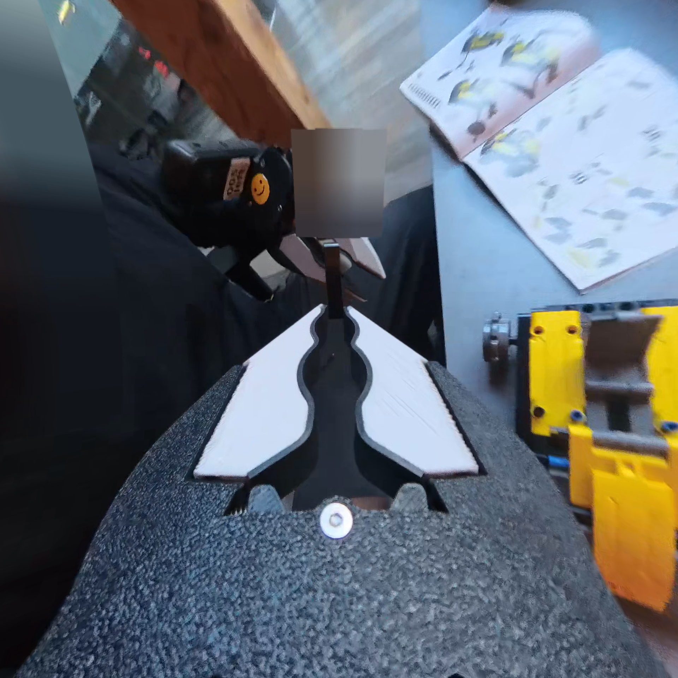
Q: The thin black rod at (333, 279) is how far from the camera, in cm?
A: 15 centimeters
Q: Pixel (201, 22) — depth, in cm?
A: 59 centimeters
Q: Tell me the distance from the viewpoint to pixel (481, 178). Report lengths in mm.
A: 273 millimeters
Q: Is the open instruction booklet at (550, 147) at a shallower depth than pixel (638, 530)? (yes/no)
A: No
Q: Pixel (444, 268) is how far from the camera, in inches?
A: 10 inches
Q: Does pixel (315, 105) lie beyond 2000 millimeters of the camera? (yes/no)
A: No
